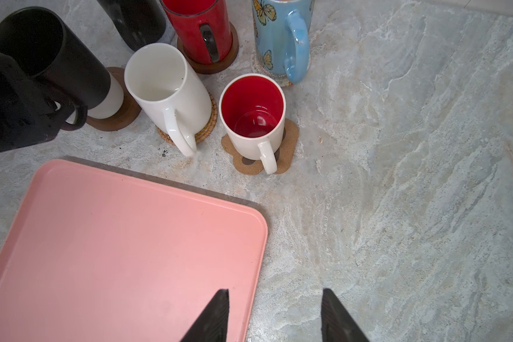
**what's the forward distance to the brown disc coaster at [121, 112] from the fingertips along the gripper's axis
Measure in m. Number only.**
0.292

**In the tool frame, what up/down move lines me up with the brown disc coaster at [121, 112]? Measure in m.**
up: 0.047

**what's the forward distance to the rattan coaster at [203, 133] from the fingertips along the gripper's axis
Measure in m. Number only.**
0.273

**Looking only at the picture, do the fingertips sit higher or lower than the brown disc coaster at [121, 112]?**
lower

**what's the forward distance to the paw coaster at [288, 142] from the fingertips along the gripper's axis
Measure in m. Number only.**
0.258

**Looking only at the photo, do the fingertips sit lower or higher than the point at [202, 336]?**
higher

